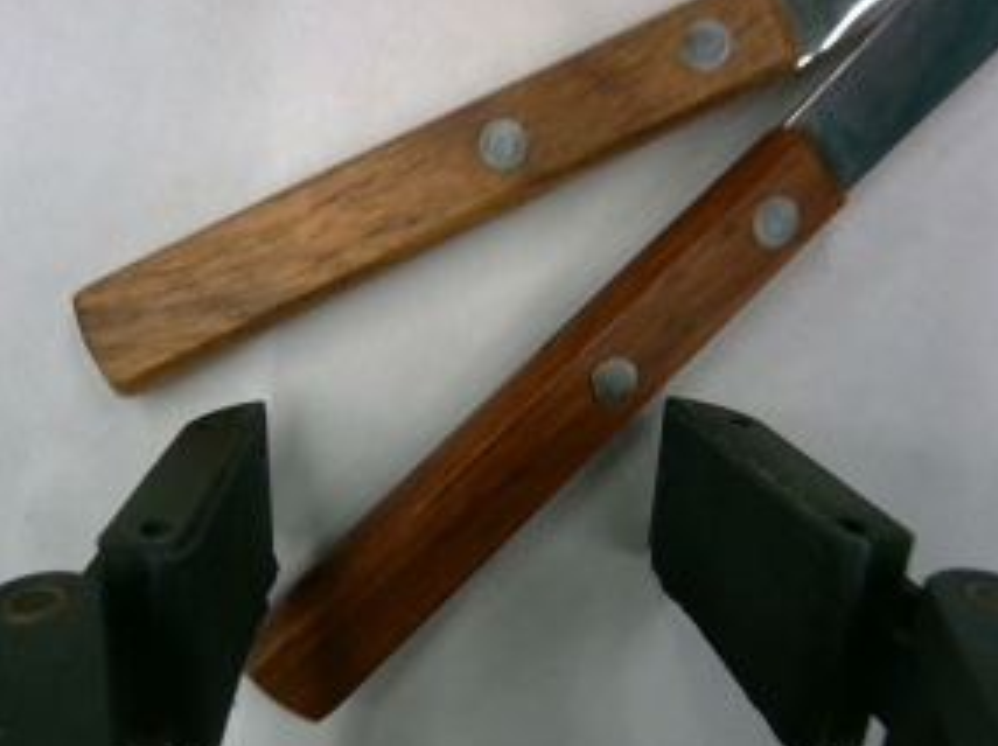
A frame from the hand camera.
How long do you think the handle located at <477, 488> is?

It measures roughly 9.8 centimeters.

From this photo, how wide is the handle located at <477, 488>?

Approximately 1.4 centimeters.

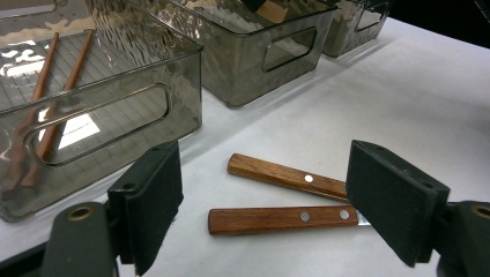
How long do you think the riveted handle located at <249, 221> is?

It measures roughly 9.8 centimeters.

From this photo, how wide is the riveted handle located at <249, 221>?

Approximately 1.4 centimeters.

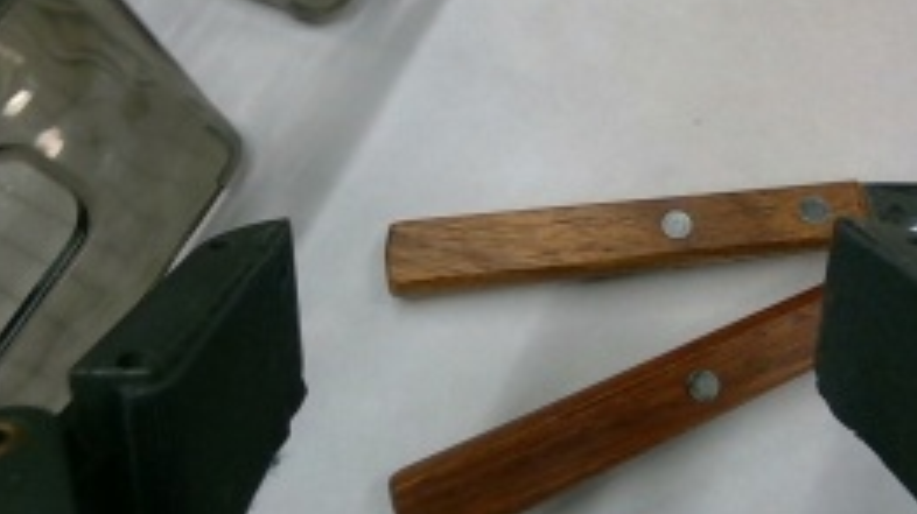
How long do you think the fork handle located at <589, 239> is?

It measures roughly 9.8 centimeters.

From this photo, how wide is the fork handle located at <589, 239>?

Approximately 1.3 centimeters.

